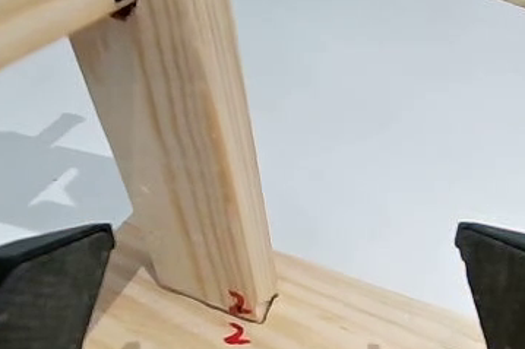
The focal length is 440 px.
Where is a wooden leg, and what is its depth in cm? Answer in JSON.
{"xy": [163, 75], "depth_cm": 10.8}
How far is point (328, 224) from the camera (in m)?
0.194
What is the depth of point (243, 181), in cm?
12.6
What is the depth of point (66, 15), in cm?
8.5
